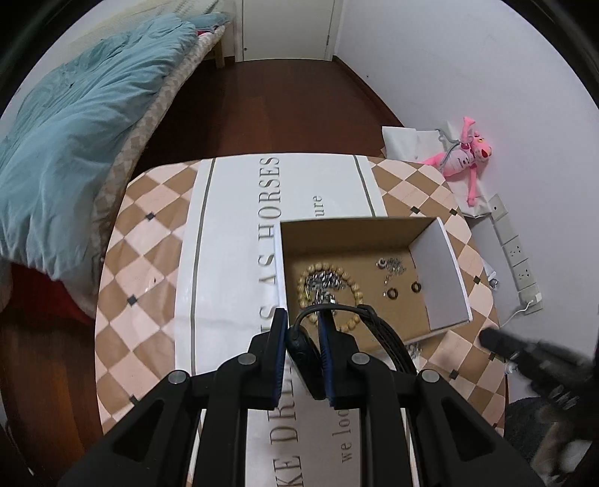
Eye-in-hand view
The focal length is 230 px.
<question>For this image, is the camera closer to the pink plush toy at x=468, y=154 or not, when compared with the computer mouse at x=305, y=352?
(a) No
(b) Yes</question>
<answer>a</answer>
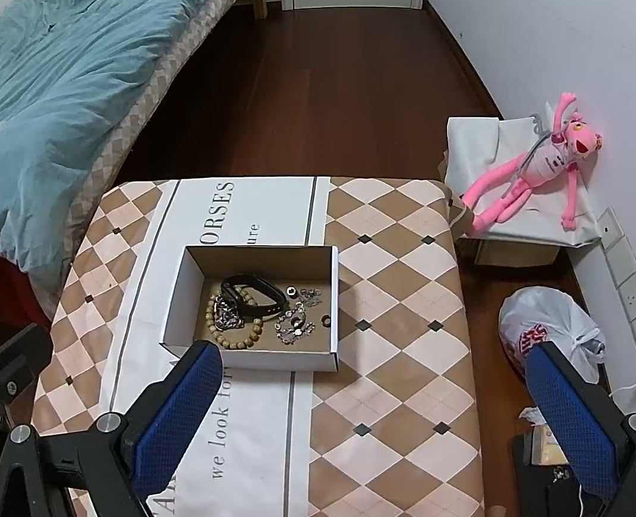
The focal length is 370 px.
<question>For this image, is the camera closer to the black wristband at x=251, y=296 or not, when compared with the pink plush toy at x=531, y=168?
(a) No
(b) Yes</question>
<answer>b</answer>
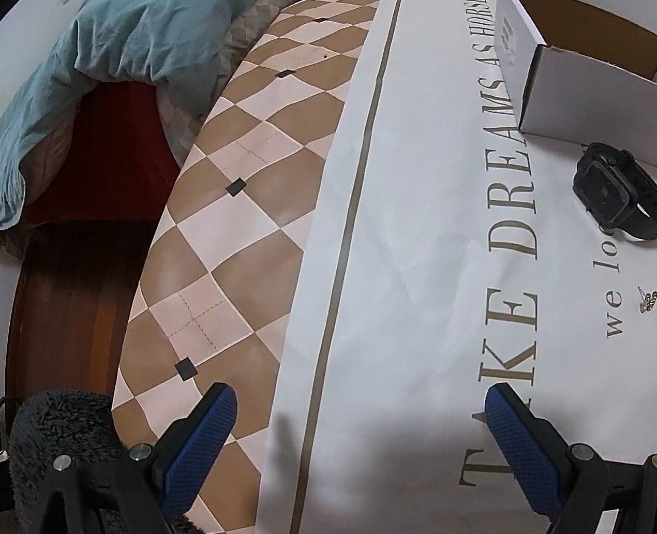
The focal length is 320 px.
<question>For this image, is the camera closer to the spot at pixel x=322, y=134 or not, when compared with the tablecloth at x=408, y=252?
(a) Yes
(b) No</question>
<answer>b</answer>
